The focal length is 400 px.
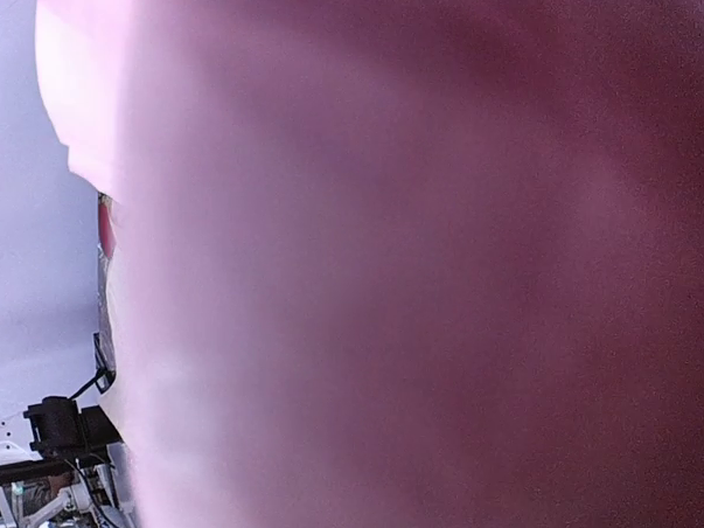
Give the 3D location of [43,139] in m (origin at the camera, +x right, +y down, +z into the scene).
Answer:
(-0.490, -0.199, 0.484)

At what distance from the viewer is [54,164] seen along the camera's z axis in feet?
1.666

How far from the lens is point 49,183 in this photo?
513mm

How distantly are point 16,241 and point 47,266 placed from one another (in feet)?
0.238

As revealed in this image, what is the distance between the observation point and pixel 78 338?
2.055 ft

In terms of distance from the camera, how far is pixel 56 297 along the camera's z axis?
576mm

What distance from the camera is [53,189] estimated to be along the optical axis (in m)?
0.519

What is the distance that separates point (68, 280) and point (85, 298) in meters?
0.049

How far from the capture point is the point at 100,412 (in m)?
0.483

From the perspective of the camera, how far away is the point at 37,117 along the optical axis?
18.31 inches

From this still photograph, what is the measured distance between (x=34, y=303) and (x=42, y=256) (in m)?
0.089

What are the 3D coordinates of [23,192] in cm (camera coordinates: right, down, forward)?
(-52.7, -11.7, 48.6)

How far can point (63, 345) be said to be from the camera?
0.606 m

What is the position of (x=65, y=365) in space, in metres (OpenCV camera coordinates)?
(-0.552, 0.194, 0.619)

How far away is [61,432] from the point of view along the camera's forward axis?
418 mm
